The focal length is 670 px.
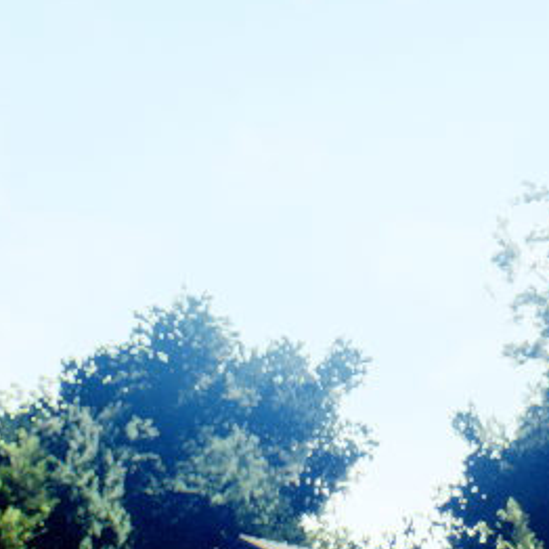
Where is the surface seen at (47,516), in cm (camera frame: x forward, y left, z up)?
(3914, 1111, -1201)

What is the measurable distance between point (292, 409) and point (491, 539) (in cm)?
3648

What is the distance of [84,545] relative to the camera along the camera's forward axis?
41.6 m

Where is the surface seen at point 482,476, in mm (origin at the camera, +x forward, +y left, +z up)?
(73508, -22983, -21429)

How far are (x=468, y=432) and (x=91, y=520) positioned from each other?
49.1 m

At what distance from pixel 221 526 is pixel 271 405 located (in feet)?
29.0

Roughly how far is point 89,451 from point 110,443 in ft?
12.0

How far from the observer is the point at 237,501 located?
41.6 metres

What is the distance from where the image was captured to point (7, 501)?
38181 millimetres

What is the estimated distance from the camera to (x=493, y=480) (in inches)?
3048

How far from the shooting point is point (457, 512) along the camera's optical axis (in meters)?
80.2

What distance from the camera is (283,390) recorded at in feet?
179

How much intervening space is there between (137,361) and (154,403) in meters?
6.86

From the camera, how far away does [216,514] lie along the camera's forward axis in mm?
44517

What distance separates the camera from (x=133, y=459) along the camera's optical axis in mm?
46888

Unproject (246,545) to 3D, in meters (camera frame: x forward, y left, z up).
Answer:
(32.69, 0.85, -11.81)

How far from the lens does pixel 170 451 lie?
49.3m
